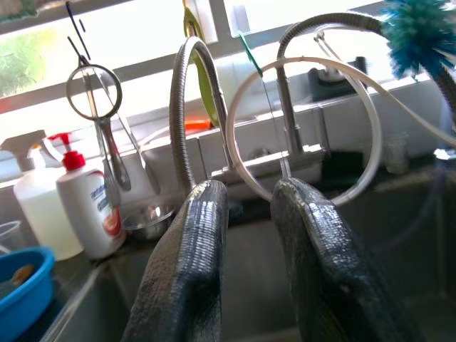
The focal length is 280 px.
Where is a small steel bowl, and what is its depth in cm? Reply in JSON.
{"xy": [147, 222], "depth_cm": 45.2}
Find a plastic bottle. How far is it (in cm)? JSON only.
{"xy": [95, 221], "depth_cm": 41.2}
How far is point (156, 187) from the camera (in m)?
0.474
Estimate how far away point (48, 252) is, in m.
0.361
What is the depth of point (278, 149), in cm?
46.5
